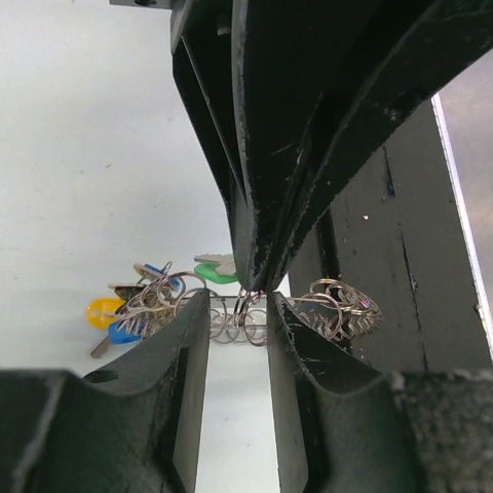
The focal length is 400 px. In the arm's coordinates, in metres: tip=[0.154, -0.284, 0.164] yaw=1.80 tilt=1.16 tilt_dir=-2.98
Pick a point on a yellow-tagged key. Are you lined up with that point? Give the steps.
Yellow-tagged key: pixel (102, 308)
Where the gripper would land if it went straight down: (237, 297)
Gap right in the picture ≈ -0.080 m
Gap up in the picture ≈ 0.015 m, after correcting for the viewing angle (in raw pixels, the point is below the landing spot)
Picture right, in the arm's axes = (cos(yaw), sin(yaw)) = (cos(1.80), sin(1.80)) = (-0.227, 0.974)
Picture up, in the arm's axes = (-sin(yaw), cos(yaw)) = (-0.974, -0.227)
Move = gap right × picture right + gap up × picture up = -0.080 × (-0.227, 0.974) + 0.015 × (-0.974, -0.227) = (0.004, -0.081) m
New position = tip + move = (0.154, -0.284) + (0.004, -0.081) = (0.158, -0.365) m
Distance to move = √(0.004² + (-0.081)²) = 0.081 m
Lined up (within 0.02 m)? 0.081 ≥ 0.02, so no
